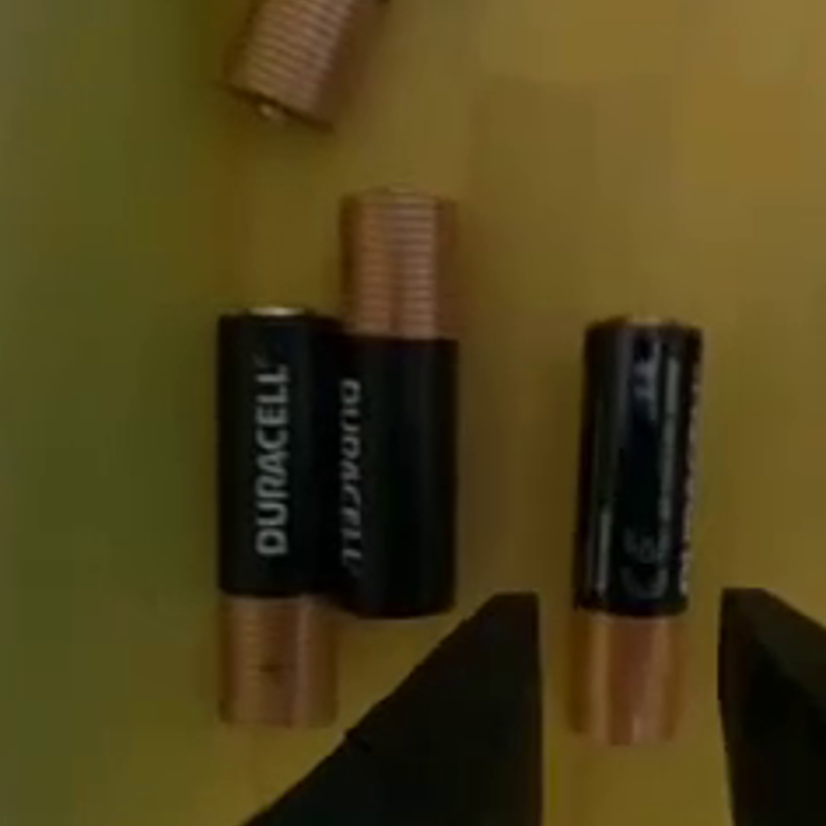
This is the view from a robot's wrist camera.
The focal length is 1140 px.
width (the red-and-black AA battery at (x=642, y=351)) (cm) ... 1.2
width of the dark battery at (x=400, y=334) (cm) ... 1.3
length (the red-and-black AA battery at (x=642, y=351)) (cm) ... 4.9
